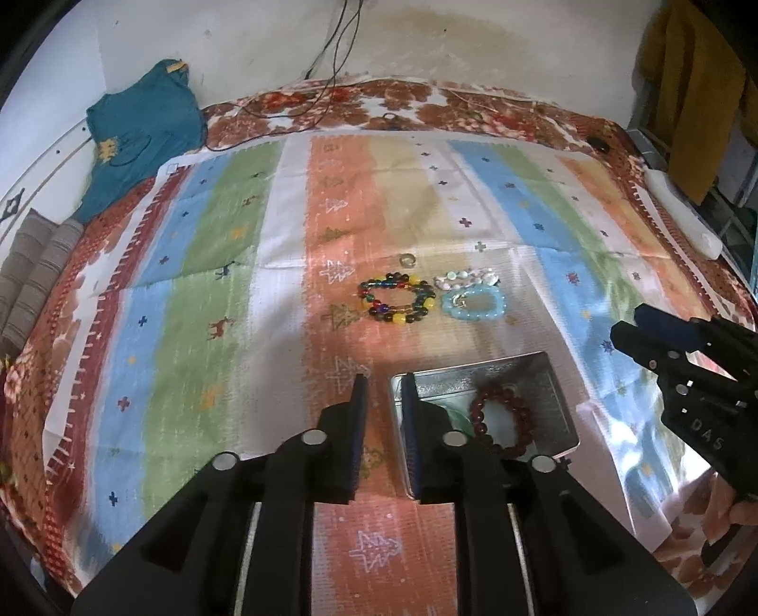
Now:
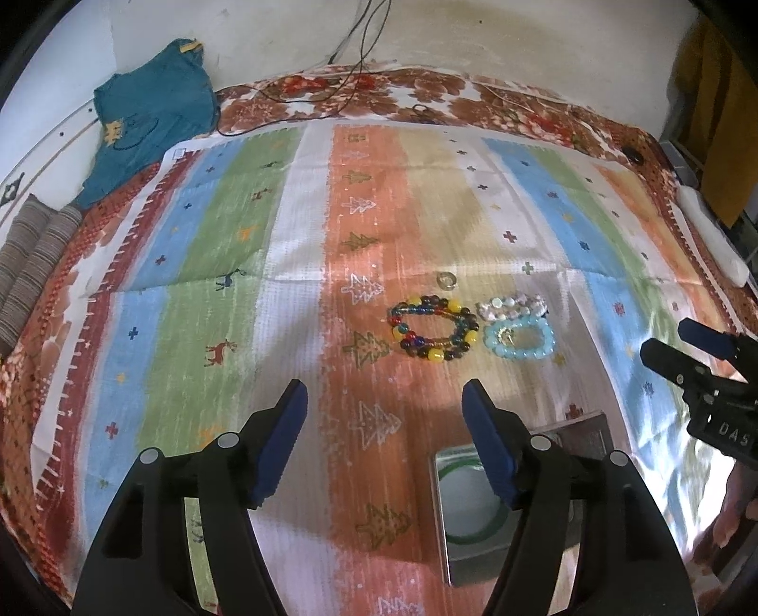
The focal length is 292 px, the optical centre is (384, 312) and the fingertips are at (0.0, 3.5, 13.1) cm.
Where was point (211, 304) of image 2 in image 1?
[211, 290]
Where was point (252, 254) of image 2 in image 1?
[245, 249]
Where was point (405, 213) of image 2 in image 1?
[373, 209]
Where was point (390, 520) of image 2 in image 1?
[364, 455]
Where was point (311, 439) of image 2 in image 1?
[295, 388]
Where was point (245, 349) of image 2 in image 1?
[241, 323]
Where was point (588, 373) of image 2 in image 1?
[540, 331]
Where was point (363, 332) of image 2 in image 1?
[338, 304]
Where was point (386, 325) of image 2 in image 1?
[357, 298]
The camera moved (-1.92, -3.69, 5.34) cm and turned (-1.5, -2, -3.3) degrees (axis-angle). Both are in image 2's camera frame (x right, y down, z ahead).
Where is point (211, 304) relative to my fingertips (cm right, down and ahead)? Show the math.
In image 1: (211, 290)
Lens distortion: too large to triangulate
Depth by eye ≈ 25.6 cm
Right of the camera ≈ -17.4 cm
Down from the camera ≈ -0.8 cm
From the fingertips = (right, down, depth) - fingertips = (-17.4, -0.8, 25.6) - (0.0, 3.5, 13.1) = (-17.4, -4.3, 12.5) cm
Would the fingertips close on that exact spot? no
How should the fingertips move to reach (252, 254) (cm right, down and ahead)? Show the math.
In image 1: (245, 249)
Lens distortion: too large to triangulate
Depth by eye ≈ 29.2 cm
Right of the camera ≈ -14.4 cm
Down from the camera ≈ -6.3 cm
From the fingertips = (right, down, depth) - fingertips = (-14.4, -6.3, 29.2) - (0.0, 3.5, 13.1) = (-14.4, -9.8, 16.1) cm
Would the fingertips close on that exact spot? no
